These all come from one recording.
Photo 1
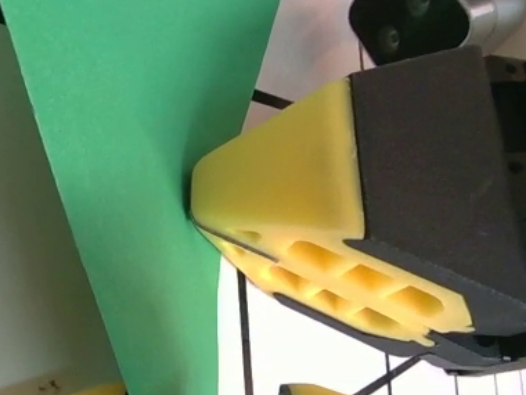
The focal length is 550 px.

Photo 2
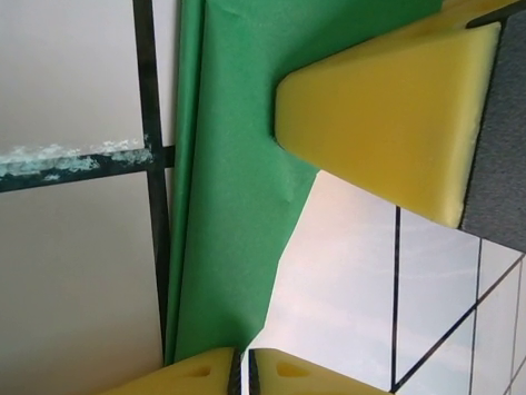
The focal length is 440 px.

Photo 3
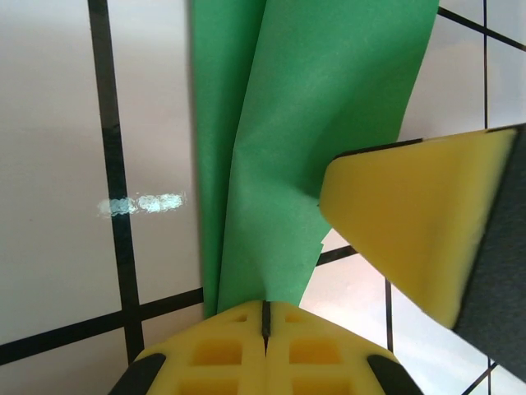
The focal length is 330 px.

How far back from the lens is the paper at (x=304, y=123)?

8.5 centimetres

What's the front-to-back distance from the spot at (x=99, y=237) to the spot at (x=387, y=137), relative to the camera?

2.5 centimetres

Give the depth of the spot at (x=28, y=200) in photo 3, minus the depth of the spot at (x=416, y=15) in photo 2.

-2.8 centimetres

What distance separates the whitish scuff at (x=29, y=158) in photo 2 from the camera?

6.2 centimetres

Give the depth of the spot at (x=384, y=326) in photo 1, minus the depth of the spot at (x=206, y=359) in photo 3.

6.1 centimetres

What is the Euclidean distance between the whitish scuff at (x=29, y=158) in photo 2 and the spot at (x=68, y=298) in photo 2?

2.3 centimetres

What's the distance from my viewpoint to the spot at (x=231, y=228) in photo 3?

8.5 centimetres

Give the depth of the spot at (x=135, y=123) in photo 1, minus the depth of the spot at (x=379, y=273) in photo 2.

-4.1 centimetres

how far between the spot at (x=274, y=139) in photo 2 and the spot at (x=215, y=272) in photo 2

3.0 centimetres

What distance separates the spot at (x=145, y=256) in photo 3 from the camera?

7.8 centimetres

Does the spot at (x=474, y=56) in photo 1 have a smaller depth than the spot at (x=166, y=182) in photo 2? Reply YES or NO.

NO

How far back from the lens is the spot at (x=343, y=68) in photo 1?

22.1 centimetres

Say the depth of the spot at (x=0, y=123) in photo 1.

8.9 centimetres

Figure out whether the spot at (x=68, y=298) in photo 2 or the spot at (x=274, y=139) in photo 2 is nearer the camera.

The spot at (x=68, y=298) in photo 2

